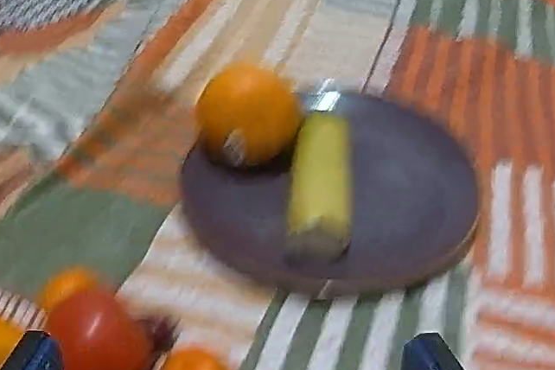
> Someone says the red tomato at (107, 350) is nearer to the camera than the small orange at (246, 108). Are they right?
yes
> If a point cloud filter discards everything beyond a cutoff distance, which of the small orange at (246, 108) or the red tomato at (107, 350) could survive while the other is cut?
the red tomato
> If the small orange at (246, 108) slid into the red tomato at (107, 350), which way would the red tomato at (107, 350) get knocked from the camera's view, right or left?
left
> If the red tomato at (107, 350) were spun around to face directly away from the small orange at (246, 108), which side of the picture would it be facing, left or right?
left
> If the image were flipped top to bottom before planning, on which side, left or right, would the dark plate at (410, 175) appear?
right
